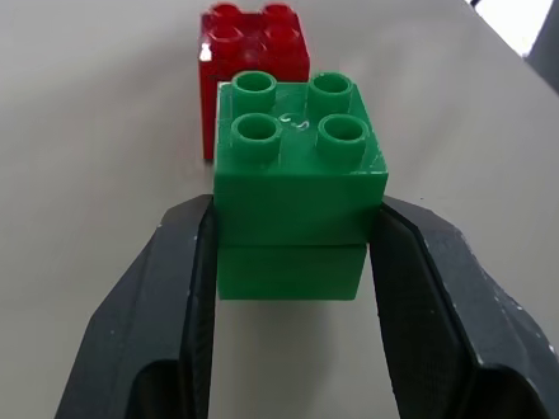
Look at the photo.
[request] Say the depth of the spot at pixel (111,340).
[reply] It's 2.5 inches away.
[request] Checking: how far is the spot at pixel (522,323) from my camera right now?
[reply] Approximately 2.6 inches.
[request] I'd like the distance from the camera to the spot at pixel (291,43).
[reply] I'd estimate 5.2 inches.
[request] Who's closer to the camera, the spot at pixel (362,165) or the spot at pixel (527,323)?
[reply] It looks like the spot at pixel (527,323) is nearer.
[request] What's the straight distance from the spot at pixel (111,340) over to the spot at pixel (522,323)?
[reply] About 2.1 inches.
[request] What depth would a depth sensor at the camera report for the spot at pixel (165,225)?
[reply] Around 3.4 inches.
